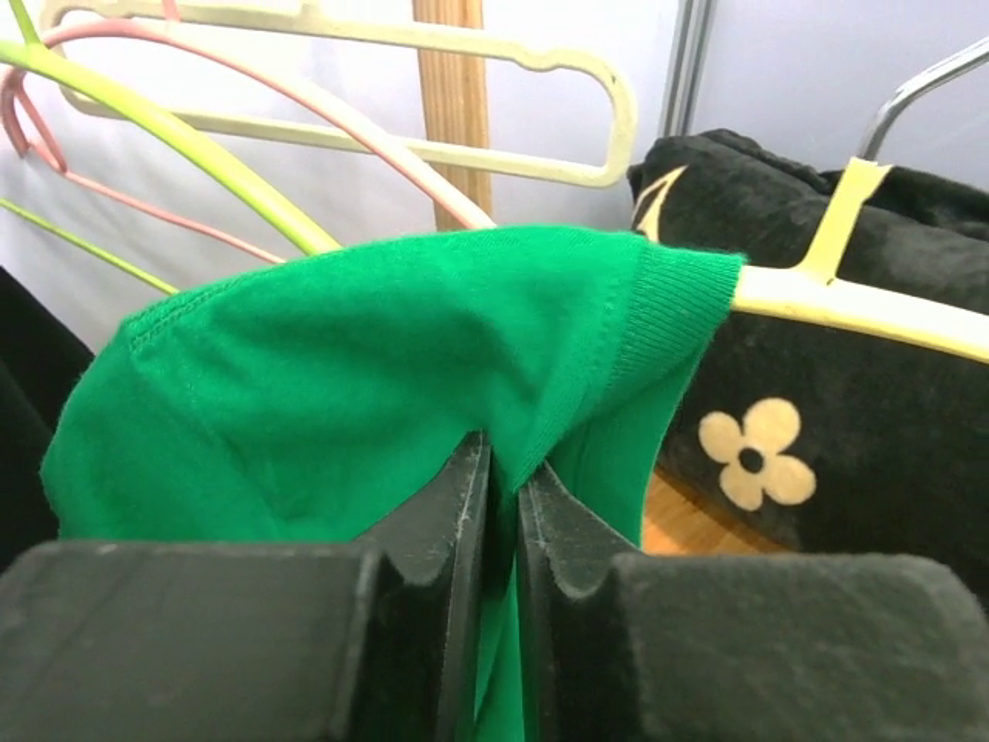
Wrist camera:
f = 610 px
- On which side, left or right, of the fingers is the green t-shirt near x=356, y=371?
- left
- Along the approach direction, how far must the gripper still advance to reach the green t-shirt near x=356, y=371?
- around 8mm
